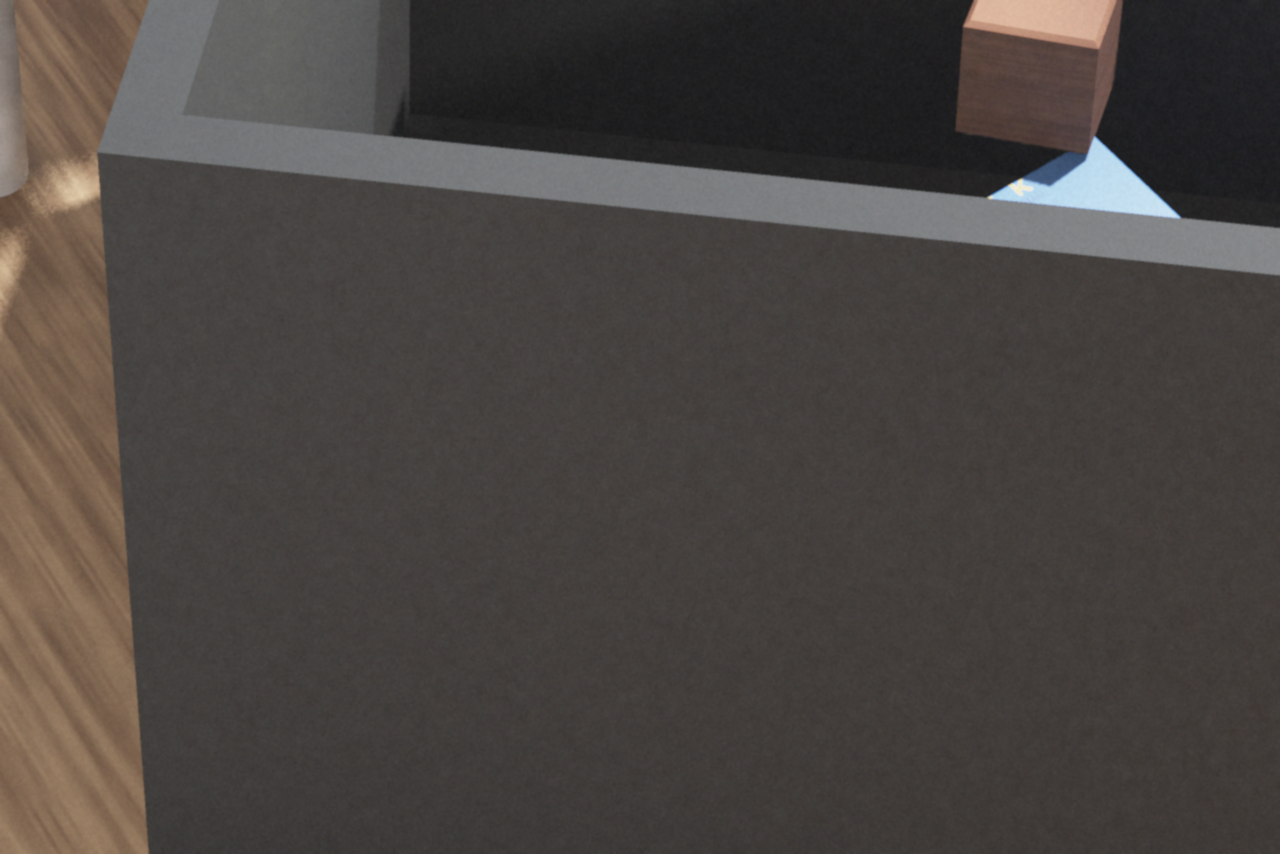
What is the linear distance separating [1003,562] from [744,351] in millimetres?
74

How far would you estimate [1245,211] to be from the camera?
109.6 cm

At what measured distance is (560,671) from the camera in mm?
841

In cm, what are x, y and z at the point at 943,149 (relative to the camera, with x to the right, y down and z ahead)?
(8.4, -7.7, 110.0)

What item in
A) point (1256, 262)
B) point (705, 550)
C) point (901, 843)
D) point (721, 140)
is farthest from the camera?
point (721, 140)

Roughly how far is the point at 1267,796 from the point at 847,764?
0.09 metres

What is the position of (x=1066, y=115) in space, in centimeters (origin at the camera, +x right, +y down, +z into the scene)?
(10.6, -7.8, 99.0)

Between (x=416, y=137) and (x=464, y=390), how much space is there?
12.86 inches

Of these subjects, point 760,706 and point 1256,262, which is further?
point 760,706

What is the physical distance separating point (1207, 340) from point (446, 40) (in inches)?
15.12

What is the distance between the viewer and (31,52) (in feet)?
3.71

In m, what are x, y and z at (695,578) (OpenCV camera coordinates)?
(0.011, 0.031, 0.817)

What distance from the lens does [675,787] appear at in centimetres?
86.2

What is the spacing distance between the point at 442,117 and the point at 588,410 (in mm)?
338

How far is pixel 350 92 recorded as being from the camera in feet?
3.25

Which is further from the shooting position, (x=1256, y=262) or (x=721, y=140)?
(x=721, y=140)

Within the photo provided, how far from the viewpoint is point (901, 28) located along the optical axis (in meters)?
1.07

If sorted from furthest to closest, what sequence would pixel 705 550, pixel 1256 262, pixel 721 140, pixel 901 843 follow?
1. pixel 721 140
2. pixel 901 843
3. pixel 705 550
4. pixel 1256 262

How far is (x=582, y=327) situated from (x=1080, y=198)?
249mm

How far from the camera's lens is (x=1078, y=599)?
0.81 meters

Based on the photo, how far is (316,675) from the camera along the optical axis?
85.1 centimetres

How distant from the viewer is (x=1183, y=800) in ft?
2.77
